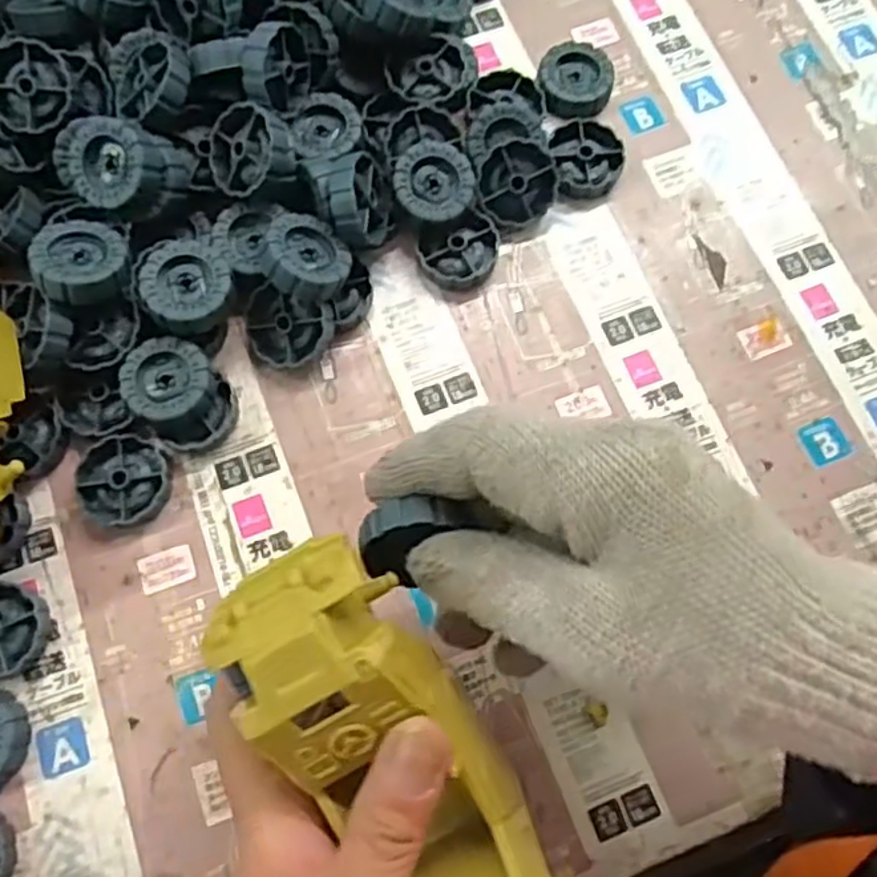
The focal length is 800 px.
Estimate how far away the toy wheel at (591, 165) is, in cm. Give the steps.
Endpoints: (587, 119), (586, 202)
Physical span ≈ 4.1 cm
Apparent span = sqrt((587 - 586)^2 + (202 - 119)^2) = 83 px
Distance from the camera = focal length * physical span / apparent span = 800 * 4.1 / 83 = 39.5 cm
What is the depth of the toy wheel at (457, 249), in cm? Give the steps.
Endpoints: (467, 209), (467, 292)
Physical span ≈ 4.0 cm
Apparent span = 292 - 209 = 83 px
Distance from the camera = focal length * physical span / apparent span = 800 * 4.0 / 83 = 38.6 cm
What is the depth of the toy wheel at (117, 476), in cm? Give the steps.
Endpoints: (75, 481), (172, 481)
Physical span ≈ 4.2 cm
Apparent span = 172 - 75 = 97 px
Distance from the camera = focal length * physical span / apparent span = 800 * 4.2 / 97 = 34.6 cm
